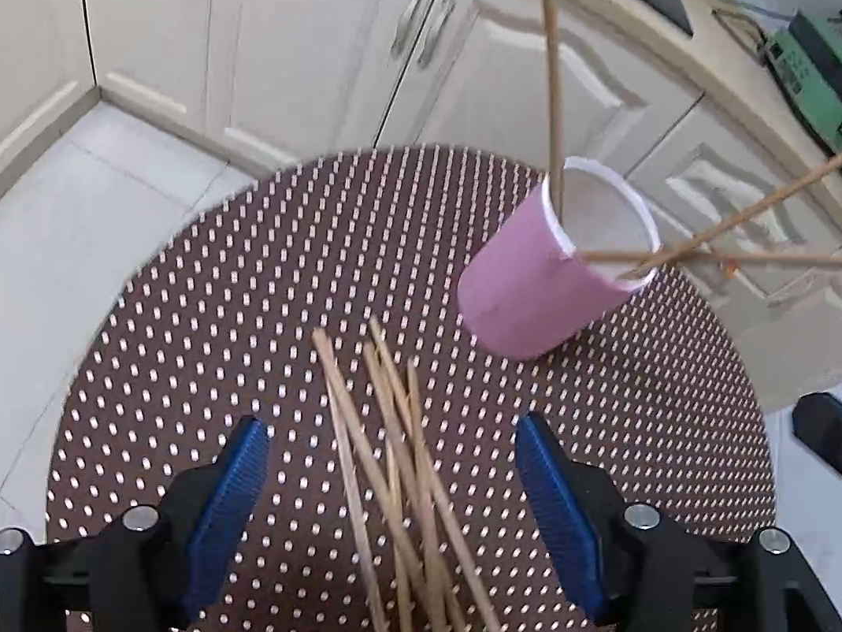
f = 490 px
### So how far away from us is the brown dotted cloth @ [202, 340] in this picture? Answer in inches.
Roughly 9.9 in

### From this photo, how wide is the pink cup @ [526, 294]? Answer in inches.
Roughly 2.8 in

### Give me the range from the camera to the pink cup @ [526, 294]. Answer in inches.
Roughly 9.8 in

